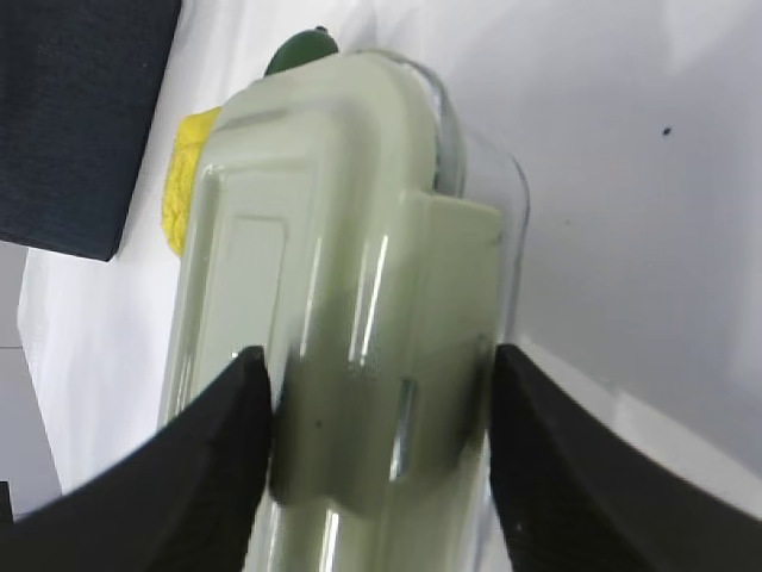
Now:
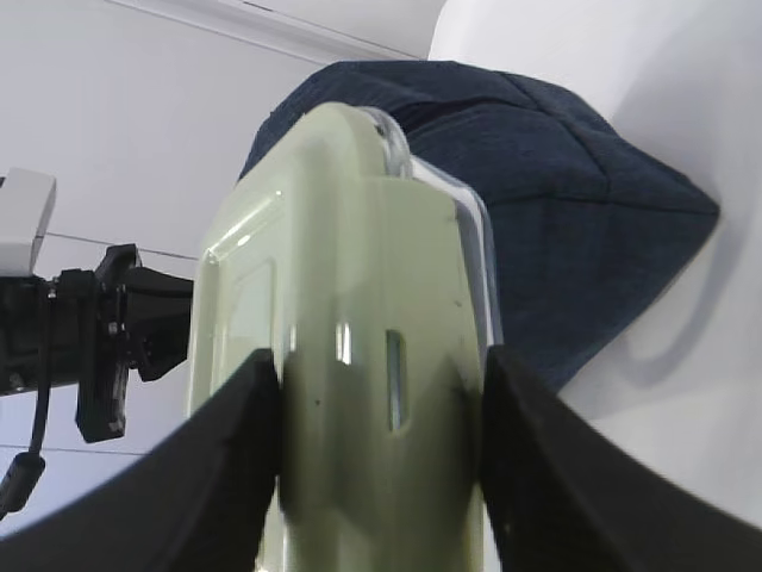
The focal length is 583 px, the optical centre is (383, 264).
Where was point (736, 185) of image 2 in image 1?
out of view
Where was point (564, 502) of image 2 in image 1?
on the gripper
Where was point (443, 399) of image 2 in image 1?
moved
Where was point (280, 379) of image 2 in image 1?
on the gripper
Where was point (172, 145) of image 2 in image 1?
out of view
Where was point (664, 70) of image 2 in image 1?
out of view
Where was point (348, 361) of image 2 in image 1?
moved
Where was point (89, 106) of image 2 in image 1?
out of view
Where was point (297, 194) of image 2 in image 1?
moved
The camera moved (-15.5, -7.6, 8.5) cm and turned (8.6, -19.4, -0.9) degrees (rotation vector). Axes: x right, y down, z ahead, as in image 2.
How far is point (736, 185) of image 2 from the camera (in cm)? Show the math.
Same point in image 1: out of view, so can't triangulate
Depth by eye ≈ 28.6 cm
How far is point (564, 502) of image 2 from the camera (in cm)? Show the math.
Same point in image 1: it moves with the camera, so can't triangulate
Depth by eye ≈ 6.9 cm
